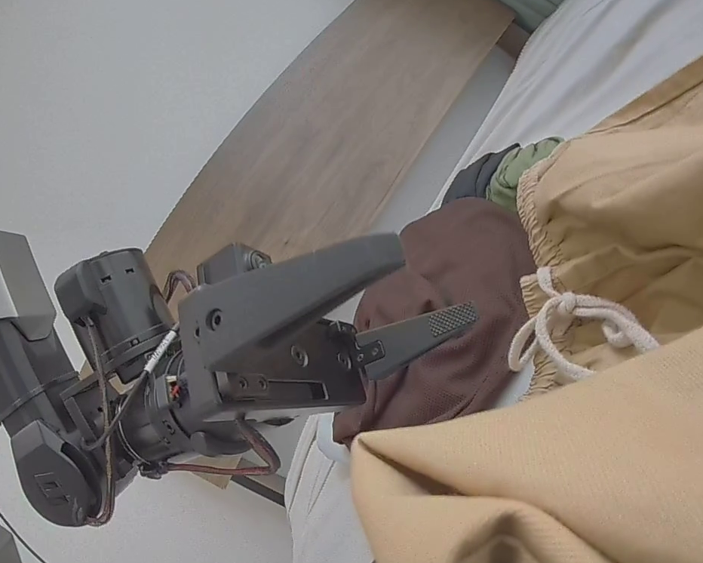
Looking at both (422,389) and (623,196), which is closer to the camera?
(623,196)

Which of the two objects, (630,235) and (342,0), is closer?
(630,235)

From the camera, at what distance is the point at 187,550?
75.3 centimetres

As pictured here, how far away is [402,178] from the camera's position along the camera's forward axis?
0.904 meters

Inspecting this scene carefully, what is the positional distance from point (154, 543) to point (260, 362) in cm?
90.7

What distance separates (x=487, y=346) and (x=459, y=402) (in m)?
0.048

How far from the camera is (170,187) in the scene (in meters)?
0.874

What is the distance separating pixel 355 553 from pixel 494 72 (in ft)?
3.798

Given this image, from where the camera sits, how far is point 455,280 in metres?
0.342

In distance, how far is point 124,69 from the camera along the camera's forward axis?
907mm

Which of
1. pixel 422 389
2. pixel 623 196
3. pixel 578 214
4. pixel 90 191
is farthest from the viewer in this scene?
pixel 90 191

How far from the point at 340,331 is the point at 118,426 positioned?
13.5cm

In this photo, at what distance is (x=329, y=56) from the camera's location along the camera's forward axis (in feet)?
3.131

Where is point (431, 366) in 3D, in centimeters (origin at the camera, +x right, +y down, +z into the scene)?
(6.5, 6.9, 31.1)

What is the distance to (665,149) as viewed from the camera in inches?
5.30

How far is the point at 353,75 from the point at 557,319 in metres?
0.941

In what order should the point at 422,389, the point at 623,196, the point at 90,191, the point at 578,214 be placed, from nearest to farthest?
the point at 623,196 < the point at 578,214 < the point at 422,389 < the point at 90,191

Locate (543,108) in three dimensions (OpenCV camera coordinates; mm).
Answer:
(261, -252, 490)

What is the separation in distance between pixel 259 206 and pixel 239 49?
1.523 feet

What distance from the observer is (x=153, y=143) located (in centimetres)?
88.6

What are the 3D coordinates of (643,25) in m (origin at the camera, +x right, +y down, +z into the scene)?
(0.312, -0.304, 0.324)

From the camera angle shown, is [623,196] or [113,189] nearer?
[623,196]

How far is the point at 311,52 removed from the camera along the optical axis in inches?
37.46
